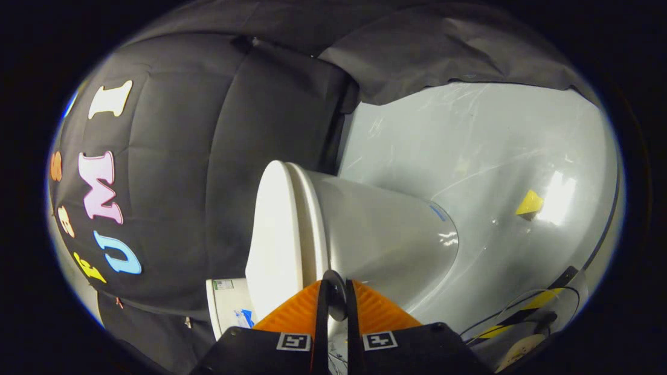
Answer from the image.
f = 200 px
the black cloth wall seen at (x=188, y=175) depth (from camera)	57 cm
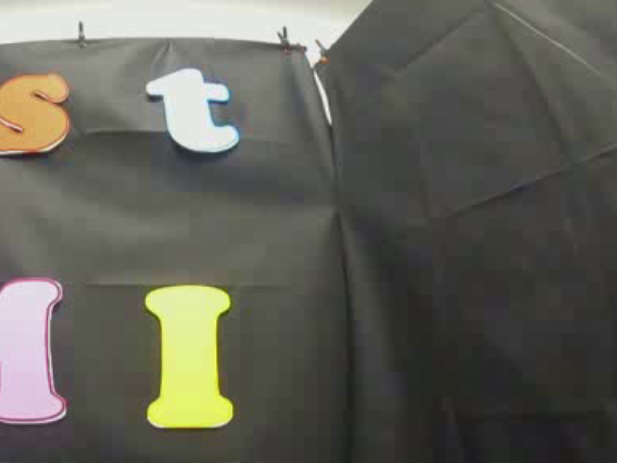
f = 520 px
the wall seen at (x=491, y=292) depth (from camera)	84 cm
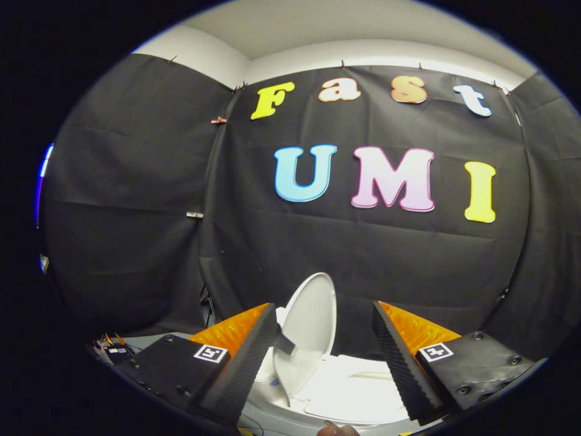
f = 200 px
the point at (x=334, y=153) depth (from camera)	89 cm
